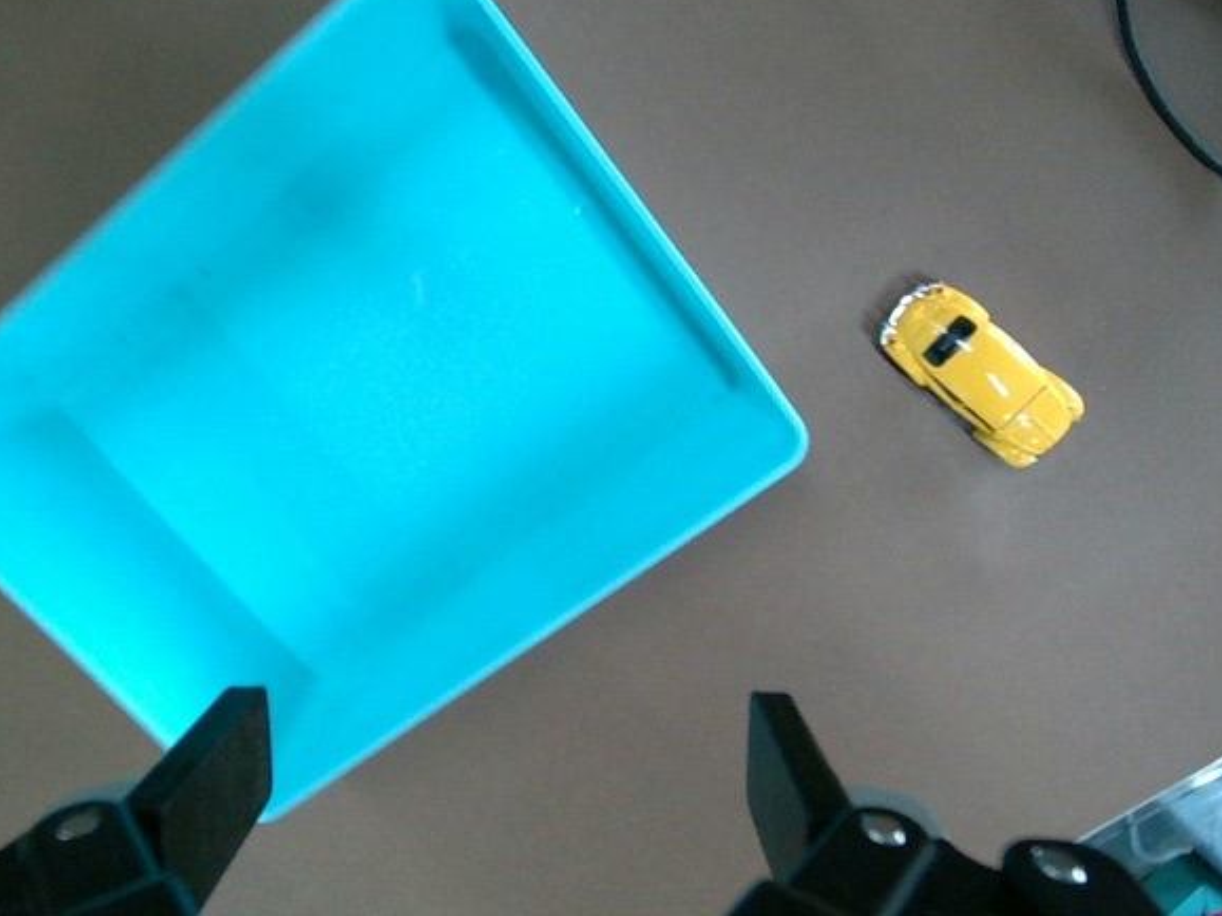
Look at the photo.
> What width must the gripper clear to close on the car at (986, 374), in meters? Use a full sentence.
The car at (986, 374) is approximately 0.041 m in width.
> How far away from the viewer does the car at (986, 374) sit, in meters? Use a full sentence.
The car at (986, 374) appears at a camera distance of 0.382 m.
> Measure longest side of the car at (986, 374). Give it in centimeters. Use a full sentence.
In the real world, the longest dimension of the car at (986, 374) is about 10.5 cm.
